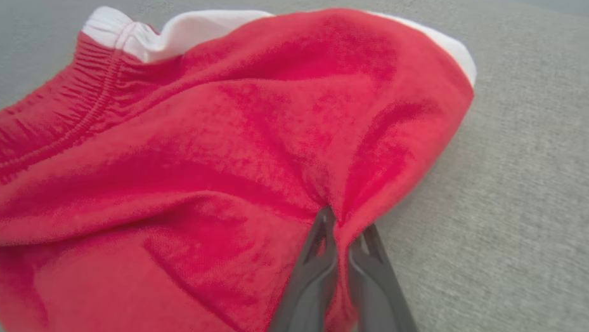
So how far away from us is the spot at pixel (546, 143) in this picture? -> about 128 millimetres
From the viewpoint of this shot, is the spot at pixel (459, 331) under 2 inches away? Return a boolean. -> false
